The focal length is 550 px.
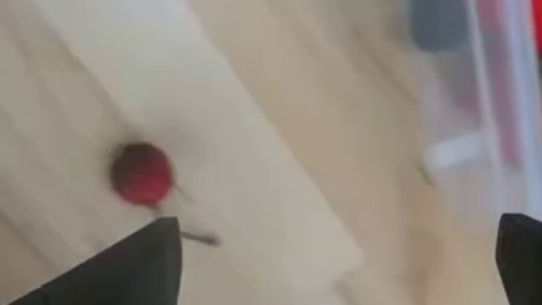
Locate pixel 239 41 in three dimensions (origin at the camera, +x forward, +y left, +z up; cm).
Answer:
(21.6, 1.2, 4.3)

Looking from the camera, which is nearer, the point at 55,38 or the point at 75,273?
the point at 75,273

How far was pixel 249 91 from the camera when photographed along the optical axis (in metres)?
0.220

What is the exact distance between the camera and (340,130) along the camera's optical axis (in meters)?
0.236

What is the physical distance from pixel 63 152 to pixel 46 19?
0.154ft

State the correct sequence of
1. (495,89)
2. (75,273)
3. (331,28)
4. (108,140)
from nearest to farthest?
(75,273) → (495,89) → (108,140) → (331,28)

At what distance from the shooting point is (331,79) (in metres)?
0.231

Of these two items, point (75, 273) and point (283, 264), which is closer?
point (75, 273)

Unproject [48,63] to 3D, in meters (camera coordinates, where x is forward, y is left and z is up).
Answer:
(0.194, 0.078, 0.031)

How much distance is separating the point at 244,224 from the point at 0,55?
4.29 inches

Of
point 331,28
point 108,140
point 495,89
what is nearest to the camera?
point 495,89

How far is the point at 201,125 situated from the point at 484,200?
5.73 inches

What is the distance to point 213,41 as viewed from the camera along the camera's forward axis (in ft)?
0.697

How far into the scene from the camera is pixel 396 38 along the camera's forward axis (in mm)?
239

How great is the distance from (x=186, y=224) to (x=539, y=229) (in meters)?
0.148

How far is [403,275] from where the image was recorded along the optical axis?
0.842 ft

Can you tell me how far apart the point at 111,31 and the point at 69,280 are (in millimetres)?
139

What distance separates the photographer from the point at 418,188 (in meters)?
0.253

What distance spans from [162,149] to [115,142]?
0.69 inches

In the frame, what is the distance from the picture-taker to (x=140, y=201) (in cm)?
20.1

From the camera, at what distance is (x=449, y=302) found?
26.8 centimetres

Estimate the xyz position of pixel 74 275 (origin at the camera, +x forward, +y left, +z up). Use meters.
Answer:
(0.079, 0.028, -0.017)

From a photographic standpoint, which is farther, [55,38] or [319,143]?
[319,143]
